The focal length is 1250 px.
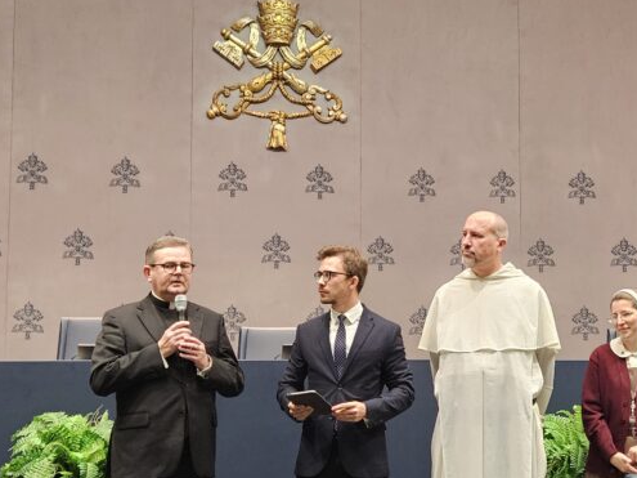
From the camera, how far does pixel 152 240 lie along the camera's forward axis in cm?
879

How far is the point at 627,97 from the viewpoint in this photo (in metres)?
9.06

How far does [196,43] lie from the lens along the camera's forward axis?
895cm

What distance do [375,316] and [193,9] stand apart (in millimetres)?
4351

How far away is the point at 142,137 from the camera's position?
347 inches

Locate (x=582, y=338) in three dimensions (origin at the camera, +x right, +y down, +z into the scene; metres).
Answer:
(1.87, 0.70, 8.75)

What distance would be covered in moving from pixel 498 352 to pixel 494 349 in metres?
0.02

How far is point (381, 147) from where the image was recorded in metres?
8.98

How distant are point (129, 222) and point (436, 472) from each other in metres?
4.02

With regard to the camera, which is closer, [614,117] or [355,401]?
[355,401]

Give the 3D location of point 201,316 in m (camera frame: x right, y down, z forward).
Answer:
(-0.46, 0.30, 4.95)

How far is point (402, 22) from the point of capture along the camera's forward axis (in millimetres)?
9100

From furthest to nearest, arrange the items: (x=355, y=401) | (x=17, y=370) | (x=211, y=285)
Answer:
(x=211, y=285) > (x=17, y=370) > (x=355, y=401)

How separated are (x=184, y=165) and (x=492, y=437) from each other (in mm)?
4226

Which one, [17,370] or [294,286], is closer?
[17,370]

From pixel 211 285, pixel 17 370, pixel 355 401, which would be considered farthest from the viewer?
pixel 211 285

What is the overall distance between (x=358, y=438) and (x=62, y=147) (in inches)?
172

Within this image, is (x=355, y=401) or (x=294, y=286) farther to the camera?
(x=294, y=286)

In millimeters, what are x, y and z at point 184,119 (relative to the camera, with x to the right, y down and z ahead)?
(-935, -842, 8874)

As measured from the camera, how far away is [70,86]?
345 inches

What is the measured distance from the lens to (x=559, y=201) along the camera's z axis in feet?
29.3

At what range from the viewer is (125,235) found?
8.70 meters

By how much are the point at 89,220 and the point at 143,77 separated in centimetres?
108
